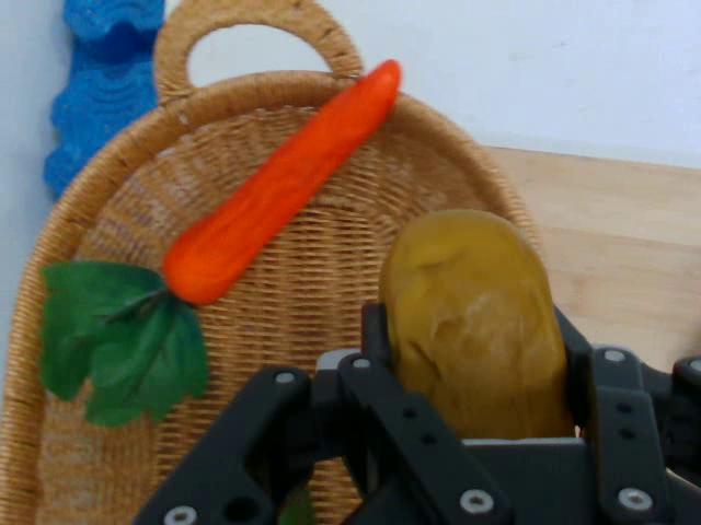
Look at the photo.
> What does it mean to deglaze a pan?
Loosening browned bits with liquid
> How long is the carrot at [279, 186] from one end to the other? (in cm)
16.9 centimetres
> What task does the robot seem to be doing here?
It seems to be moving a potato-like item into or out of the basket.
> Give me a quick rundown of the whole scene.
A black gripper is holding a yellow-brown, potato-like item over a woven basket. An orange carrot with green leaves is lying in the basket. Around it are a blue object at the upper left, a white surface and some light wood on the right.
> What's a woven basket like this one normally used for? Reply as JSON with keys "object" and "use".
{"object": "woven basket", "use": "holding or carrying items such as food"}
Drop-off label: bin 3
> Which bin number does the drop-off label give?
The label gives bin 3.
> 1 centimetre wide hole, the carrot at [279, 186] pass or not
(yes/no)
No
